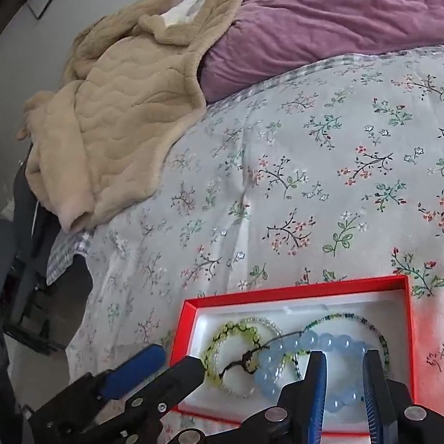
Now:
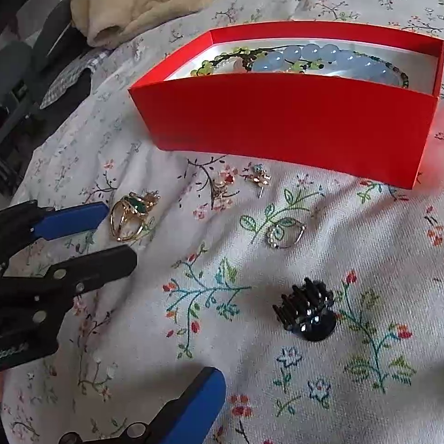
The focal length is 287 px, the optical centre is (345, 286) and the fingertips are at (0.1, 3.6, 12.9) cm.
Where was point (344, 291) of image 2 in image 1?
out of view
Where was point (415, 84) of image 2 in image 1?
[394, 346]
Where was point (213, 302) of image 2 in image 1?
out of view
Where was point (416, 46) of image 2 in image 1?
[381, 286]
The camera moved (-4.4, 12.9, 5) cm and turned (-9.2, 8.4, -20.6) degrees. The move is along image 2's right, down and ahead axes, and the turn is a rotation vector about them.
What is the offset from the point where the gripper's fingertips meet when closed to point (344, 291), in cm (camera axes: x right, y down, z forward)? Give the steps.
Match in image 1: out of view, so can't triangulate
Depth ≈ 12.3 cm
Right of the camera = (x - centre x) · depth / focal length = (344 - 345) · 12.3 / 287 = 0.0 cm
Down from the camera = (y - centre y) · depth / focal length = (291 - 286) · 12.3 / 287 = 0.2 cm
Offset = (right, down, depth) - fingertips = (0.0, 0.2, 12.3) - (0.1, 3.6, 12.9) = (-0.1, -3.4, -0.6) cm
Would the fingertips close on that exact spot? no
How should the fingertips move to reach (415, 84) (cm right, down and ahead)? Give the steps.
Match in image 1: (394, 346)
Lens distortion: too large to triangulate
Depth ≈ 12.3 cm
Right of the camera ≈ 3.8 cm
Down from the camera ≈ -10.9 cm
Offset = (right, down, depth) - fingertips = (3.8, -10.9, 12.3) - (0.1, 3.6, 12.9) = (3.7, -14.5, -0.6) cm
Would the fingertips close on that exact spot? no
